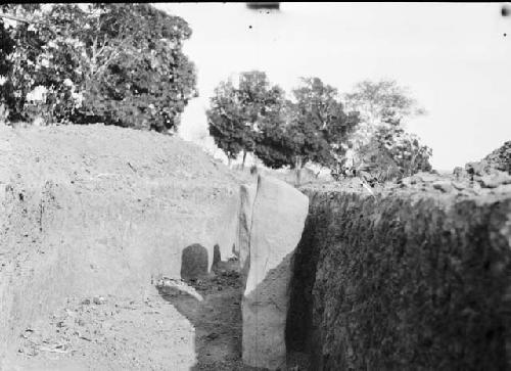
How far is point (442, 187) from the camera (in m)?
3.195
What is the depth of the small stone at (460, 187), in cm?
310.2
